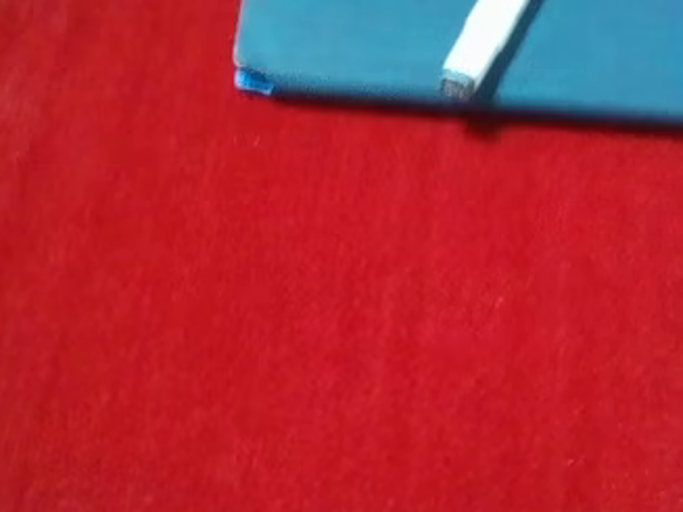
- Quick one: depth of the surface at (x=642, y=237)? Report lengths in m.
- 0.466 metres
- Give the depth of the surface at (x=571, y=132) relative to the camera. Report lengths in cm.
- 49.1 centimetres
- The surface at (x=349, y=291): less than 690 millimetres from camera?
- yes
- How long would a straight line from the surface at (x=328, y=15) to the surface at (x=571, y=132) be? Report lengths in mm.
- 105 millimetres
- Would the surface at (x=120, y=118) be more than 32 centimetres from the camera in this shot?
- yes
